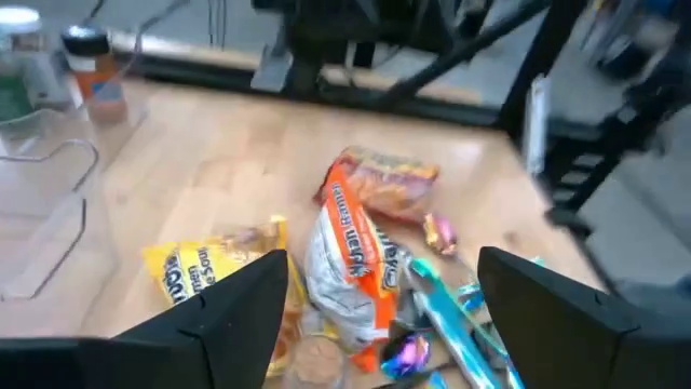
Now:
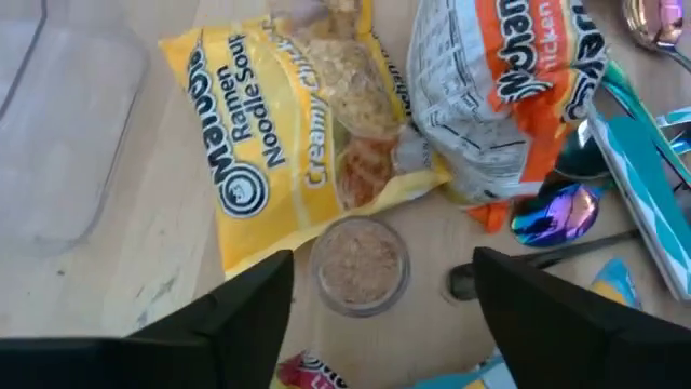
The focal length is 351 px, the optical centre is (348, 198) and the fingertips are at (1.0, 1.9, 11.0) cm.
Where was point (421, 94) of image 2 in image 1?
[312, 278]
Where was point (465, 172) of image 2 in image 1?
[343, 326]
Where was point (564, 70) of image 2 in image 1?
[378, 263]
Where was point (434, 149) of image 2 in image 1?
[324, 316]
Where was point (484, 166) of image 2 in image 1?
[351, 319]
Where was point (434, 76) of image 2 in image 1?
[318, 268]
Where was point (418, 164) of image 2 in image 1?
[315, 329]
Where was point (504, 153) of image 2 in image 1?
[361, 310]
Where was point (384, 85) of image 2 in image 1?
[293, 278]
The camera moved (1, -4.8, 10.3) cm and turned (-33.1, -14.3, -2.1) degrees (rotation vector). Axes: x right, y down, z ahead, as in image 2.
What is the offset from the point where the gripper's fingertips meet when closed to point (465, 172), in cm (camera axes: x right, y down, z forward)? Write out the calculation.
In image 1: (343, 326)
Lens distortion: small
Without the rotation = (343, 326) rotated by (33.1, 14.3, 2.1) degrees = (432, 118)
Shift in y = 118 - 172 = -54 px
Pixels from centre = 118 - 198 = -80 px
Depth = (focal length * move down - pixels from centre * move ahead) / shift = (351 * (-4.8) - (-80) * 10.3) / (-54) = (-1684.8 - (-824)) / (-54) = -860.8 / (-54) = 15.9 cm
Right of the camera = (x - centre x) * depth / focal length = (465 - 348) * 15.9 / 351 = 5.3 cm
Down from the camera = (y - centre y) * depth / focal length = (172 - 198) * 15.9 / 351 = -1.2 cm
Offset = (right, down, depth) - fingertips = (5.3, -1.2, 15.9) - (1.0, 1.9, 11.0) = (4.3, -3.1, 4.9) cm
Between the fingers? no
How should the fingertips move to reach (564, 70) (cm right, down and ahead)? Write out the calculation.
In image 1: (378, 263)
Lens distortion: small
Without the rotation = (378, 263) rotated by (33.1, 14.3, 2.1) degrees = (479, 51)
Shift in x = 479 - 564 = -85 px
Pixels from centre = 479 - 348 = 131 px
Depth = (focal length * move right - pixels from centre * move ahead) / shift = (351 * 1 - 131 * 10.3) / (-85) = (351 - 1349.3) / (-85) = -998.3 / (-85) = 11.7 cm
Right of the camera = (x - centre x) * depth / focal length = (564 - 348) * 11.7 / 351 = 7.2 cm
Down from the camera = (y - centre y) * depth / focal length = (70 - 198) * 11.7 / 351 = -4.3 cm
Offset = (right, down, depth) - fingertips = (7.2, -4.3, 11.7) - (1.0, 1.9, 11.0) = (6.2, -6.2, 0.7) cm
Between the fingers? no
